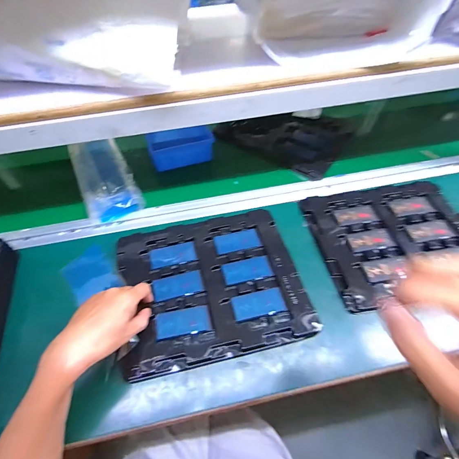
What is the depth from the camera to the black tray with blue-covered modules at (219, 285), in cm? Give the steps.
Edge pixels: (121, 366), (319, 319)
Physical span across the view ≈ 31.7 cm
Span in the image = √((319 - 121)² + (366 - 319)²) = 204 px
Focal length ≈ 280 px
Distance = focal length × physical span / span in the image = 280 × 31.7 / 204 = 43.5 cm
